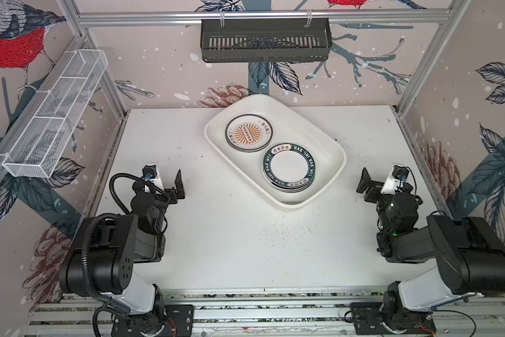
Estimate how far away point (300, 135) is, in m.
1.102
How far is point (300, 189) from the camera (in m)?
0.959
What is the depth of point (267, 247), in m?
0.877
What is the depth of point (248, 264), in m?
0.843
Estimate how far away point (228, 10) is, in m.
0.961
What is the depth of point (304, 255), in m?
0.859
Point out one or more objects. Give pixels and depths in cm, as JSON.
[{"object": "horizontal aluminium crossbar", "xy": [199, 19], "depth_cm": 92.0}, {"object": "black hanging wire basket", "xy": [223, 40], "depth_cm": 95.7}]
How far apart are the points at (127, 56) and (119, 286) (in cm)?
85.4
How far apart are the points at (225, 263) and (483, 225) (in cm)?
61.8
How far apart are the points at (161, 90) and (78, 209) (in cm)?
53.4
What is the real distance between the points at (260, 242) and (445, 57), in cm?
88.8
